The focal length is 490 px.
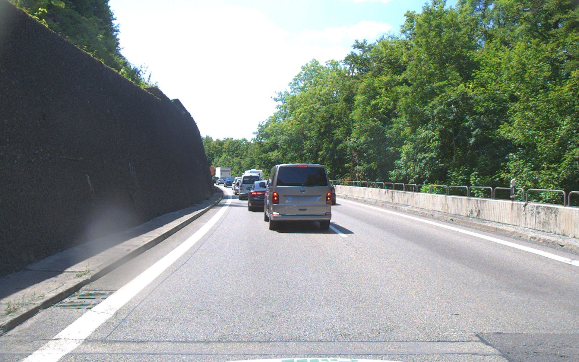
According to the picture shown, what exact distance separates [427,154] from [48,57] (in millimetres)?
30003

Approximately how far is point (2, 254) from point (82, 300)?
1.62 metres

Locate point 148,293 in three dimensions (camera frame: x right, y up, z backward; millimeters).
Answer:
(-1911, -1435, -6380)

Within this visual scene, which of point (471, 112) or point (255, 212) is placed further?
point (471, 112)

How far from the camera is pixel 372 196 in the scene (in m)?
32.9

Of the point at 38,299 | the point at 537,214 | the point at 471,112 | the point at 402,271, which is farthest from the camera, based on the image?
the point at 471,112

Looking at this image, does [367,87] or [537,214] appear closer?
[537,214]

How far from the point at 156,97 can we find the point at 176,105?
431 inches

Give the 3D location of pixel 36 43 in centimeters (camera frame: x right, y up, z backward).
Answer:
(-547, 271, -1032)

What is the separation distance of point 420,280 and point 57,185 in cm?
682

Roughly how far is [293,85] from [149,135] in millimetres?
60431

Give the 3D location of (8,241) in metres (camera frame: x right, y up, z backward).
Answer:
(-4.13, -0.88, -7.04)

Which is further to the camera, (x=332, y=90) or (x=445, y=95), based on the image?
(x=332, y=90)

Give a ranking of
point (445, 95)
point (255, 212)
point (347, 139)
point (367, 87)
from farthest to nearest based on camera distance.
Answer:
point (347, 139), point (367, 87), point (445, 95), point (255, 212)

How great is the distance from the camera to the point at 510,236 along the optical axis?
13.2m

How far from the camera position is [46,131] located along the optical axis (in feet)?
31.0

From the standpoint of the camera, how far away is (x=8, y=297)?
575 cm

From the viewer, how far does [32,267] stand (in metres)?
7.31

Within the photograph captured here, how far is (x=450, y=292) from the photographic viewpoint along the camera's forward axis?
685 centimetres

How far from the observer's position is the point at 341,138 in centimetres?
5759

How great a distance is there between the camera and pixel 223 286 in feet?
22.9

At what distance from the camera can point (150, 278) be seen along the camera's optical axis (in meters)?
7.46

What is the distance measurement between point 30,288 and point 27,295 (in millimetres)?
423
